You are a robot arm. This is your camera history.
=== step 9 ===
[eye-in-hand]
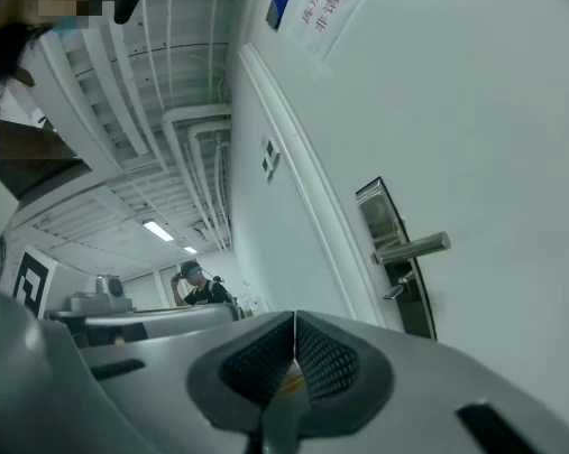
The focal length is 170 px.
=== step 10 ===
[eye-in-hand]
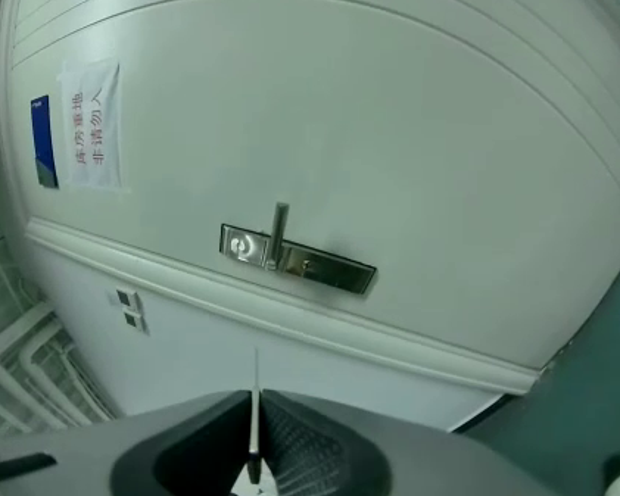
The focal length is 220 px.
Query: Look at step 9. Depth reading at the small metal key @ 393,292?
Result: ~25.1 centimetres
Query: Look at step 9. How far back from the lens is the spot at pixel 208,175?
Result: ~202.1 centimetres
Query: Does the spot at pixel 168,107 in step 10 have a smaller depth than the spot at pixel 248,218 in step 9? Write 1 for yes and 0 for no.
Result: 1
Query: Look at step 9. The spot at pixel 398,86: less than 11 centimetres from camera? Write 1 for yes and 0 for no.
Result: 0
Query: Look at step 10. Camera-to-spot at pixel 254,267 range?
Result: ~48.2 centimetres
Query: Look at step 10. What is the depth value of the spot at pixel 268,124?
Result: ~36.2 centimetres
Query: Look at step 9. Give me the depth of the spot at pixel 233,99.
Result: ~99.0 centimetres
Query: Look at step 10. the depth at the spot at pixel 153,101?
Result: ~33.8 centimetres
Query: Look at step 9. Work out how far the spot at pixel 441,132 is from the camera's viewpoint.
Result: ~15.3 centimetres
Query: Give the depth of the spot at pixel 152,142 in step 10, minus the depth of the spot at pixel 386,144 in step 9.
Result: 13.7 centimetres
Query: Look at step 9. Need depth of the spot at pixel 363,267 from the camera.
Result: ~37.0 centimetres
